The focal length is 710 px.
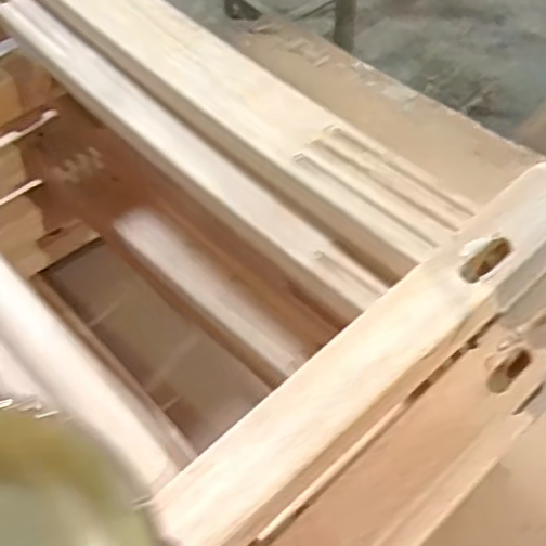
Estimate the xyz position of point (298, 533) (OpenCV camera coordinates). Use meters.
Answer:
(0.010, 0.106, 0.285)

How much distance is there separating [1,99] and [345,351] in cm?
38.2

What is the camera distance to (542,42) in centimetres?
218.7

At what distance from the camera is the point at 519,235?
30.8 cm

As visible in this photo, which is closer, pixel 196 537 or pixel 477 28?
pixel 196 537

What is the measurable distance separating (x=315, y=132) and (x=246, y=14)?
6.988ft

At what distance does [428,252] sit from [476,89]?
75.42 inches

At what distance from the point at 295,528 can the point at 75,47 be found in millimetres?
336

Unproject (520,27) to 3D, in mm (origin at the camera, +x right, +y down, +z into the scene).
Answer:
(750, -743, 2186)

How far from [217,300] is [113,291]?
0.292 meters

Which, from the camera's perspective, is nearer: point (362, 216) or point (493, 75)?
point (362, 216)

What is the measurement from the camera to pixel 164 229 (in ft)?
1.854

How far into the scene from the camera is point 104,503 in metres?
0.178

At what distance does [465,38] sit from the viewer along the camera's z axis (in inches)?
88.72

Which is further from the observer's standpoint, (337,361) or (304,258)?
(304,258)

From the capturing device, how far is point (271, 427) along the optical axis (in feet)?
0.889

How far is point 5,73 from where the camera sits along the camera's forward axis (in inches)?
21.16

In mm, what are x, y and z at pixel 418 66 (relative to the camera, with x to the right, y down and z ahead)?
(432, -611, 2134)

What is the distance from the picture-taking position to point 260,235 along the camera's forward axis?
38.4 centimetres

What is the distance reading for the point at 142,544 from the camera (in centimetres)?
17.1

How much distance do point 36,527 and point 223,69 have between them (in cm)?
28.4

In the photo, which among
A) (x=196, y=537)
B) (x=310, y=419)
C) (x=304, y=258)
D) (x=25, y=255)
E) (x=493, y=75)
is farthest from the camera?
(x=493, y=75)

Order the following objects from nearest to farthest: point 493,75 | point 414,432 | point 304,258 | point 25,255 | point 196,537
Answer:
point 196,537
point 414,432
point 304,258
point 25,255
point 493,75
